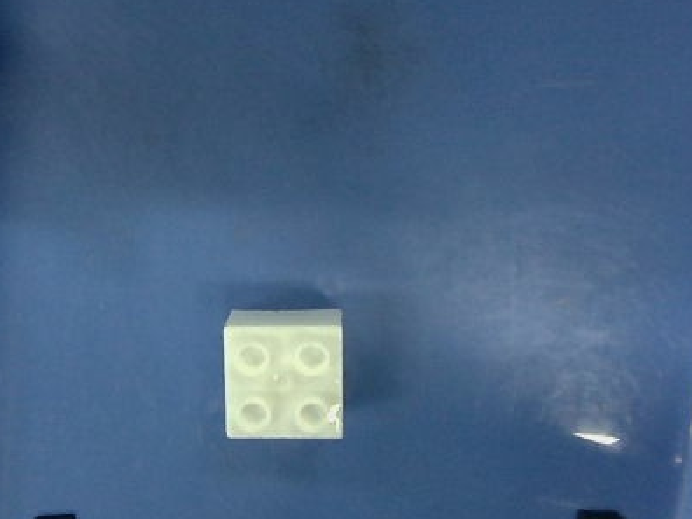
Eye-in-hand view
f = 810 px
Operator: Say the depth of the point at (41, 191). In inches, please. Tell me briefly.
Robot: About 10.3 inches from the camera.
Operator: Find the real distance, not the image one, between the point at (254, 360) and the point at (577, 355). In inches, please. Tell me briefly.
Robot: Somewhere around 4.3 inches.
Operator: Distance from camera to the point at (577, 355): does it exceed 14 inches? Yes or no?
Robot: No.
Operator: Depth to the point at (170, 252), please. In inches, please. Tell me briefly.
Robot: 10.5 inches.
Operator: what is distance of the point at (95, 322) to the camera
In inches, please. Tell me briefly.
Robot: I'd estimate 10.7 inches.
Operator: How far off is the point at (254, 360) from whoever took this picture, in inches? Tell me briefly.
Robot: I'd say 10.0 inches.
